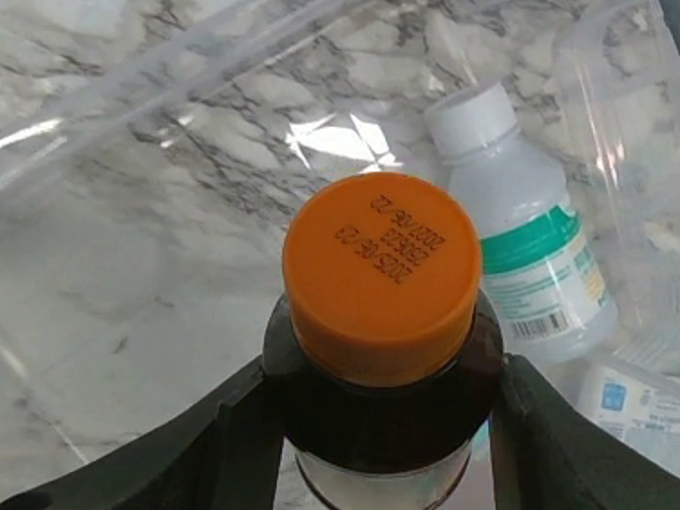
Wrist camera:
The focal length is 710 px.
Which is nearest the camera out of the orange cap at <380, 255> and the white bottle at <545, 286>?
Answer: the orange cap
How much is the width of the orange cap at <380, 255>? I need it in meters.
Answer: 0.027 meters
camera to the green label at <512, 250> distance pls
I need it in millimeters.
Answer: 242 millimeters
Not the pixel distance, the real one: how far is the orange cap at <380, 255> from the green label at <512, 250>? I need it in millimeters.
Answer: 146 millimeters
